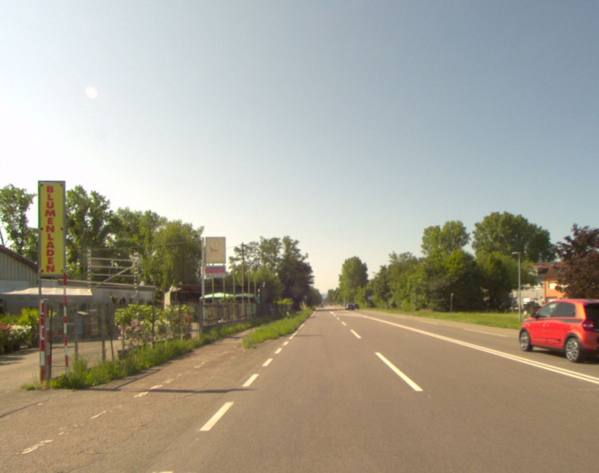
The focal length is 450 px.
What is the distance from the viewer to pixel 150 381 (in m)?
10.7

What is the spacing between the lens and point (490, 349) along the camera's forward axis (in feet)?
45.3

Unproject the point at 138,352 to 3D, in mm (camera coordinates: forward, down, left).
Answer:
(12859, 3412, 4669)

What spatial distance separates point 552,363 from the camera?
10749 millimetres

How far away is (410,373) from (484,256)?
6831 cm

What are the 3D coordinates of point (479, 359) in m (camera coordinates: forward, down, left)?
(11.61, 3.34, -4.88)

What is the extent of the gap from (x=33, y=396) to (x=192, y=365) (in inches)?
186

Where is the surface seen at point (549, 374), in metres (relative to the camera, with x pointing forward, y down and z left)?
(8.94, 2.92, -5.28)

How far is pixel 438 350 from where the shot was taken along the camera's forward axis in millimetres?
13877

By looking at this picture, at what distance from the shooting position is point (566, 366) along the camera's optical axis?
10.3m

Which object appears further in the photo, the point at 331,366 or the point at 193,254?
the point at 193,254

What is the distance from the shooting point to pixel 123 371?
1119cm

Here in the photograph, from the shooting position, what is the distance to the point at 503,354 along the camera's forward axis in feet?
41.4

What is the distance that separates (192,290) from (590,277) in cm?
4204

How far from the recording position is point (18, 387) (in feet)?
33.5

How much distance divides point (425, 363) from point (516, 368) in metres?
2.27

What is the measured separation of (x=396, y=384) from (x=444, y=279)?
6033 centimetres

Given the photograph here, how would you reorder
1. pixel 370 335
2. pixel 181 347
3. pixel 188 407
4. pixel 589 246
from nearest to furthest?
pixel 188 407, pixel 181 347, pixel 370 335, pixel 589 246

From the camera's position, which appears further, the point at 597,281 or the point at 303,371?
the point at 597,281

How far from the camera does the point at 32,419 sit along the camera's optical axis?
24.0ft

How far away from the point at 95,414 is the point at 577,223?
5310cm

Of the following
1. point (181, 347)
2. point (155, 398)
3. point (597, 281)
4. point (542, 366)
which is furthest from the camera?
point (597, 281)

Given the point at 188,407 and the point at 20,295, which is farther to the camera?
the point at 20,295
